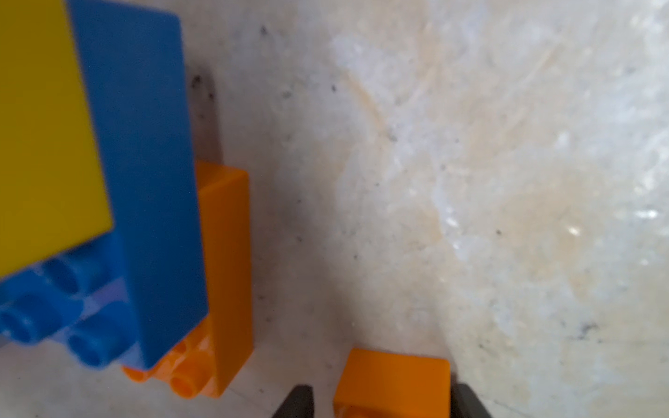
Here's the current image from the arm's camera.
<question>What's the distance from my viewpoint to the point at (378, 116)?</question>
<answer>7.3 cm</answer>
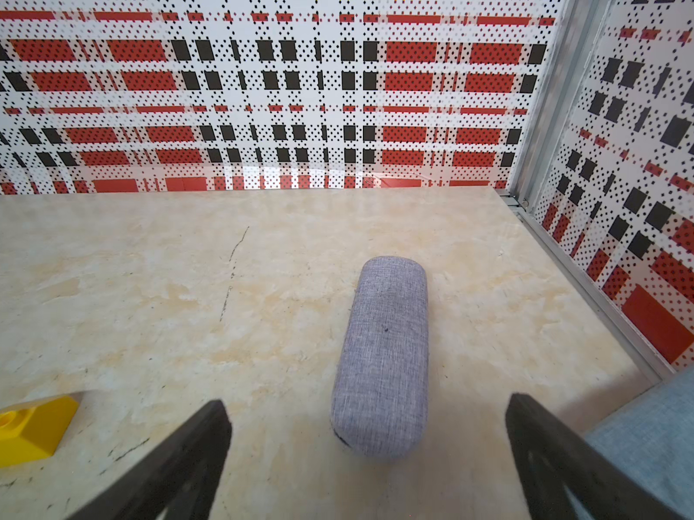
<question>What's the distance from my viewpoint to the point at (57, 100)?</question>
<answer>43.4 cm</answer>
